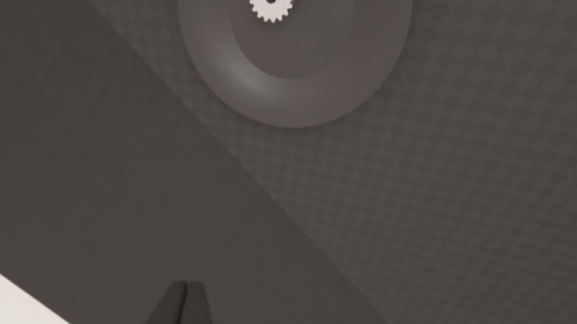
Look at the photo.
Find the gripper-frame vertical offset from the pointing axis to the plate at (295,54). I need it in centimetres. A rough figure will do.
Up: 5 centimeters.
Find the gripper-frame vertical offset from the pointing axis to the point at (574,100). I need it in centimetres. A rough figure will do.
Up: 2 centimeters.
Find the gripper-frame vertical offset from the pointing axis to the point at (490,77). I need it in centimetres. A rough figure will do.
Up: 3 centimeters.
